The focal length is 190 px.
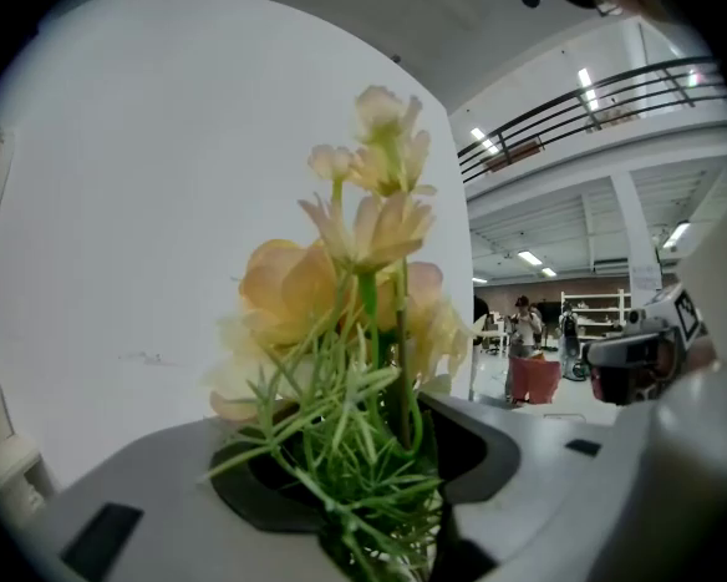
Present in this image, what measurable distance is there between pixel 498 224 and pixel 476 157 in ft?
4.18

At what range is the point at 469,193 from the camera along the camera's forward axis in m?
2.32

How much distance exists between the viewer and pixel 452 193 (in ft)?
1.85

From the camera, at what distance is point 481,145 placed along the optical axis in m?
2.50

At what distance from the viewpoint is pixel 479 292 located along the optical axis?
499.9 cm

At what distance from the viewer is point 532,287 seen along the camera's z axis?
407.1cm

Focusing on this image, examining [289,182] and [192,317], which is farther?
[289,182]

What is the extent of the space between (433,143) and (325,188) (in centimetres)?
50.1

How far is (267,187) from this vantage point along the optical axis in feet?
0.97

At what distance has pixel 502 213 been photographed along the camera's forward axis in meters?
2.18

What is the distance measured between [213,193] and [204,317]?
20.8 cm

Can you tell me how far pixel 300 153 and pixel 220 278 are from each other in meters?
0.29

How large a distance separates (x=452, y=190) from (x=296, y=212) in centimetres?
53.1

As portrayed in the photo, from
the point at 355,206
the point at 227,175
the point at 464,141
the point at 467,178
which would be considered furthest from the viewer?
the point at 464,141

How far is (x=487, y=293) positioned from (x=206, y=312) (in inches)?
236.60

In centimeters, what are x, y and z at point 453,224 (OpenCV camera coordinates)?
(28.5, -21.1, 54.7)

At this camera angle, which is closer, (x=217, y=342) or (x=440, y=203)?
(x=217, y=342)

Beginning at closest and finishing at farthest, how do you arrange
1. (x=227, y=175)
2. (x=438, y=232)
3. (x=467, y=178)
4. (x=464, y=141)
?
(x=227, y=175) → (x=438, y=232) → (x=467, y=178) → (x=464, y=141)

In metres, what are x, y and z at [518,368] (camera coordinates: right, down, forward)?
(1.877, 0.913, 1.778)

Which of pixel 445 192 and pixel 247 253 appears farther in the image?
pixel 445 192

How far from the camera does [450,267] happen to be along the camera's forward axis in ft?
1.69

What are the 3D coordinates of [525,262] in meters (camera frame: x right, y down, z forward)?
(3.923, -0.738, 3.702)

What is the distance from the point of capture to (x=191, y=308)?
0.749 feet
